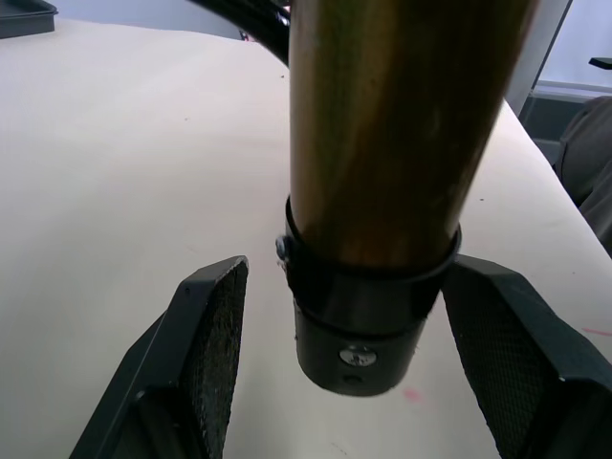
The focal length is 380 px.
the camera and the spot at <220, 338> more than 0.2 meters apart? Nope.
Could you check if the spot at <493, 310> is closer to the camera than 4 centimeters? Nope.
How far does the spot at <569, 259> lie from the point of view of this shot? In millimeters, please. Roughly 213 millimeters.
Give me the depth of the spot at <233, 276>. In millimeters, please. Roughly 81 millimeters.
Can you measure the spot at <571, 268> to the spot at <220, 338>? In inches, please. Roughly 8 inches.
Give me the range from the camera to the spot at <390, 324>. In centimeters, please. Roughly 8 centimeters.
